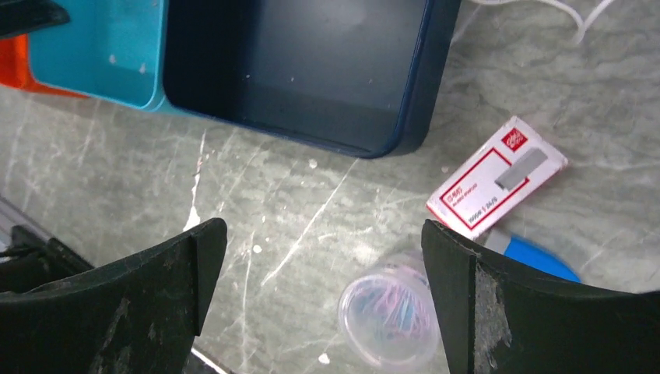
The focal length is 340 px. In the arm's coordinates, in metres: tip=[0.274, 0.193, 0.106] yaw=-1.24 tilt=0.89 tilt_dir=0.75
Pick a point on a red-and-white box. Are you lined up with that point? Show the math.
Red-and-white box: at (516, 161)
Spot straight below the gripper: (391, 201)
Gap right in the picture ≈ 0.075 m
Gap up in the picture ≈ 0.028 m
Picture right, in the arm's axes = (cos(yaw), sin(yaw)) = (cos(-1.24), sin(-1.24)) = (0.325, -0.946)
Picture up, in the arm's axes = (-sin(yaw), cos(yaw)) = (0.946, 0.325)
Move = gap right * picture right + gap up * picture up = 0.075 * (0.325, -0.946) + 0.028 * (0.946, 0.325) = (0.051, -0.062) m
New position = tip + move = (0.274, 0.193) + (0.051, -0.062) = (0.325, 0.131) m
Distance to move = sqrt(0.051^2 + (-0.062)^2) = 0.080 m
Lined up (within 0.02 m)? 0.080 >= 0.02, so no
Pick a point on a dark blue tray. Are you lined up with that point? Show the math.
Dark blue tray: at (312, 70)
Spot straight below the gripper: (391, 201)
Gap right in the picture ≈ -0.061 m
Gap up in the picture ≈ 0.095 m
Picture right, in the arm's axes = (cos(yaw), sin(yaw)) = (cos(-1.24), sin(-1.24)) = (0.325, -0.946)
Picture up, in the arm's axes = (-sin(yaw), cos(yaw)) = (0.946, 0.325)
Move = gap right * picture right + gap up * picture up = -0.061 * (0.325, -0.946) + 0.095 * (0.946, 0.325) = (0.070, 0.089) m
New position = tip + move = (0.274, 0.193) + (0.070, 0.089) = (0.344, 0.282) m
Distance to move = sqrt(0.070^2 + 0.089^2) = 0.113 m
Lined up (within 0.02 m)? 0.113 >= 0.02, so no
